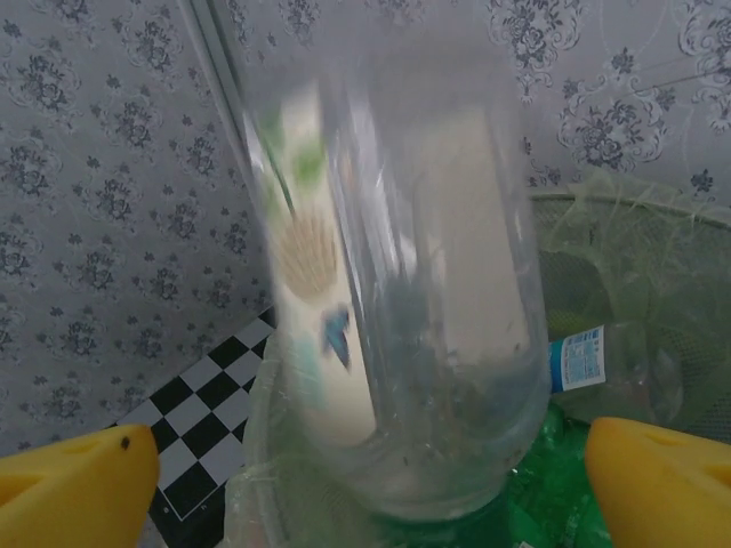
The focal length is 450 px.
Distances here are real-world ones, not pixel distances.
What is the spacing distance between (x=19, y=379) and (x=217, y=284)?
251 millimetres

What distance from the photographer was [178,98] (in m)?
0.515

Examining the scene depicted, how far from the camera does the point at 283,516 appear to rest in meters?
0.149

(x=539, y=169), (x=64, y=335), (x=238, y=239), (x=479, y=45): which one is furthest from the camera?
(x=238, y=239)

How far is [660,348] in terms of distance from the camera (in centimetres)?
27.2

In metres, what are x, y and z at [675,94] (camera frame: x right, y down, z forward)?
(0.176, -0.103, 0.252)

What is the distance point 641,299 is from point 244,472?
0.237 m

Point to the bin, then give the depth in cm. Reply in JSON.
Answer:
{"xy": [657, 246], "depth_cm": 24.4}

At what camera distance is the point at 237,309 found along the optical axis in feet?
2.256

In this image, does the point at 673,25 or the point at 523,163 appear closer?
the point at 673,25

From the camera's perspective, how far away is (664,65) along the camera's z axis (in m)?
0.248

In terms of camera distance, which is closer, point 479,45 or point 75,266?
point 479,45

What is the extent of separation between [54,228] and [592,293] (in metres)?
0.516

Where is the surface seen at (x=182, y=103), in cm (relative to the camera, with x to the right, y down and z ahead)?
(-21.7, -20.1, 51.9)

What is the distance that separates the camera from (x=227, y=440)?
1.490 feet

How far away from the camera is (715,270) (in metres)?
0.226

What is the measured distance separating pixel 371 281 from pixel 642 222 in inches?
8.28

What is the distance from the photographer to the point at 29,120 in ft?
1.387
